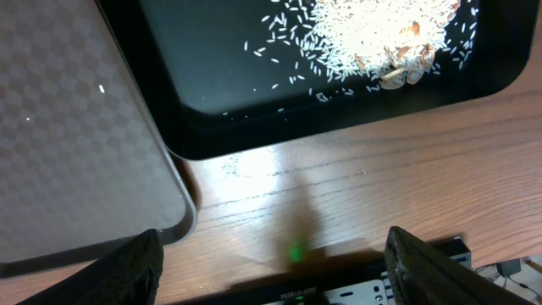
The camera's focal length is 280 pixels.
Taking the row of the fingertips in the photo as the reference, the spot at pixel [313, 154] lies above it.
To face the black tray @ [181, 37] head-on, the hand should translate 7.0 centimetres to the left and 6.3 centimetres up.
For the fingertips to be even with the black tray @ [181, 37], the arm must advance 16.3 centimetres.
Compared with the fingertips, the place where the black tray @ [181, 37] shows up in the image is higher.
